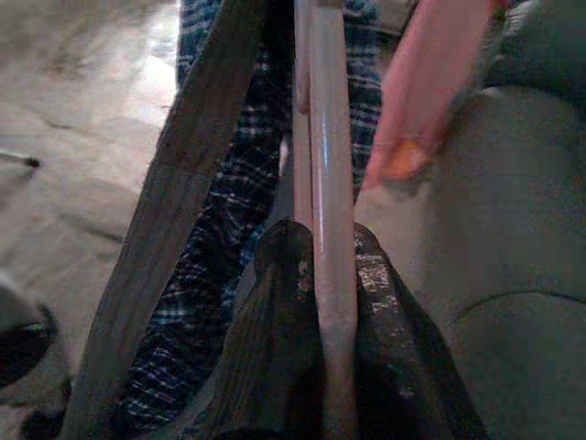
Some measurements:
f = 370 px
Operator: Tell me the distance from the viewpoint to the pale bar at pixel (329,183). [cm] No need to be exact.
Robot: 7
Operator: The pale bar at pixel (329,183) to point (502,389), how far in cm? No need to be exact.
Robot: 50
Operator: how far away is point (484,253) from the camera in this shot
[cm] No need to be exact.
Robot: 57
